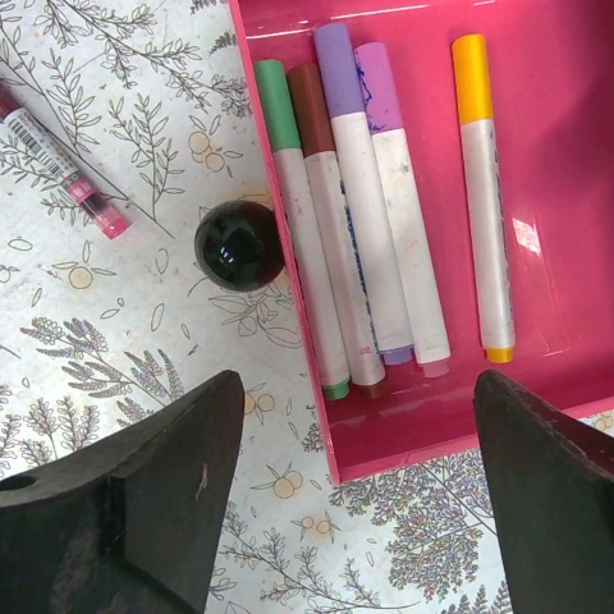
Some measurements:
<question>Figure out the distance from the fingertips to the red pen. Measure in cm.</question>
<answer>17.8</answer>
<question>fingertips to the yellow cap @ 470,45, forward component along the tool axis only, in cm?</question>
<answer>12.0</answer>
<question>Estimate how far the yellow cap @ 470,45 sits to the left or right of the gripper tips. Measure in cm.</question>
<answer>4.0 to the right</answer>
